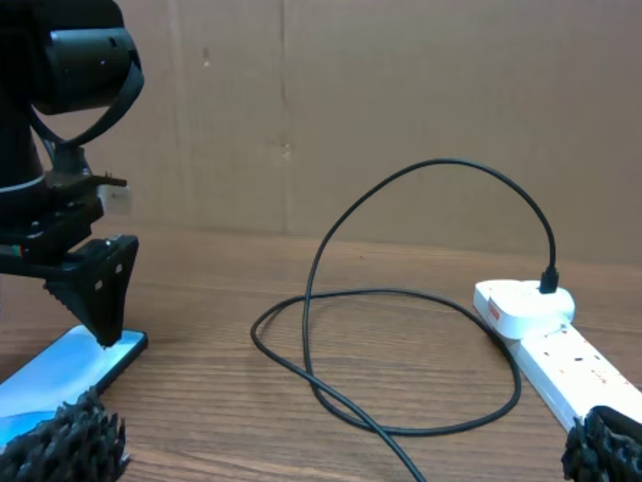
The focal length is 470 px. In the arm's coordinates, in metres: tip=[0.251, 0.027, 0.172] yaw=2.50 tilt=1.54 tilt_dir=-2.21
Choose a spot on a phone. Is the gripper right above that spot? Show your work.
Phone: at (77, 366)
Spot straight below the gripper: below the image
Gap right in the image ~ -0.222 m
Gap up in the image ~ 0.227 m
Image right, in the arm's axes = (cos(yaw), sin(yaw)) = (cos(2.50), sin(2.50)) = (-0.801, 0.598)
Image up, in the arm's axes = (-sin(yaw), cos(yaw)) = (-0.598, -0.801)
Move = gap right * image right + gap up * image up = -0.222 * (-0.801, 0.598) + 0.227 * (-0.598, -0.801) = (0.042, -0.315) m
Goal = tip + move = (0.251, 0.027) + (0.042, -0.315) = (0.293, -0.288) m
Distance to move = sqrt(0.042**2 + (-0.315)**2) = 0.318 m
Lined up (within 0.02 m)? 0.318 >= 0.02, so no
